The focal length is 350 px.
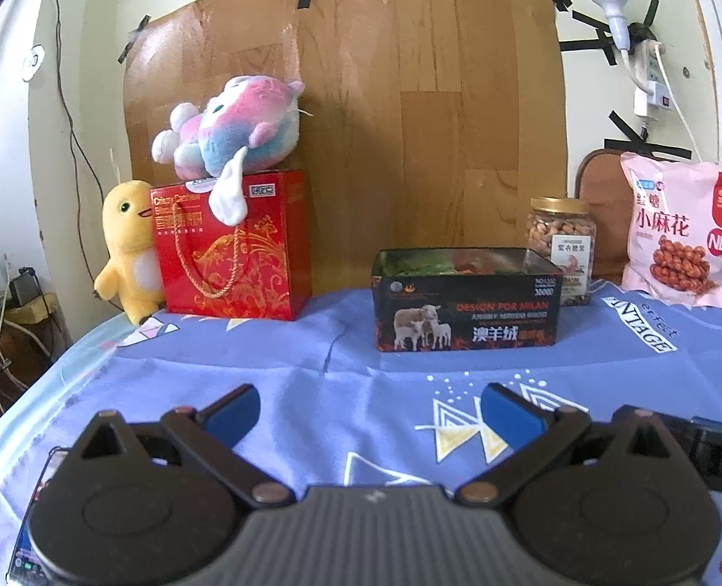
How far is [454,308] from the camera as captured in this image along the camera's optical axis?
342 millimetres

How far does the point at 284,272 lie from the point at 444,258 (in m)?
0.203

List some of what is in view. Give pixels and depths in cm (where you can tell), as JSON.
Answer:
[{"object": "phone", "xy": [26, 550]}, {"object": "black open-topped tin", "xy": [466, 302], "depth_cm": 33.8}, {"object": "yellow plush duck", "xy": [128, 250], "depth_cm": 43.4}, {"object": "red gift box", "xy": [234, 245], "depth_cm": 42.6}, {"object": "desk", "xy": [347, 373], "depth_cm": 32.5}, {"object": "pink-and-blue plush toy", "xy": [234, 127], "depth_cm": 35.6}]

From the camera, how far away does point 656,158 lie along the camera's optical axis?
16.03 inches

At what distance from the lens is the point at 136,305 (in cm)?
46.5

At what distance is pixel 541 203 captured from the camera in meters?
0.428

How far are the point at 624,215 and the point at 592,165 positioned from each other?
0.099 m

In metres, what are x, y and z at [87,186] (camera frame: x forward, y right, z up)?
(0.523, -0.546, 0.217)

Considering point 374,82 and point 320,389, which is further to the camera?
point 374,82

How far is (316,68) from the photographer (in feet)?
1.455

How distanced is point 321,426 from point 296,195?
0.299 meters

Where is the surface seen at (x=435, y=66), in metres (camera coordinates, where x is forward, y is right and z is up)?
(0.420, 0.103, 0.324)

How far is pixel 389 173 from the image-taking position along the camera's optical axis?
0.498m

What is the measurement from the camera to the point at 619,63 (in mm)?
372

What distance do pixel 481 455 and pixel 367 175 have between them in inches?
16.16

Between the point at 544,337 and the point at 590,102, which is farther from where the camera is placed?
the point at 590,102

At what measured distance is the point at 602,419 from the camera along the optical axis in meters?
0.225

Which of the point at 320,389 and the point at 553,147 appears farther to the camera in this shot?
the point at 553,147
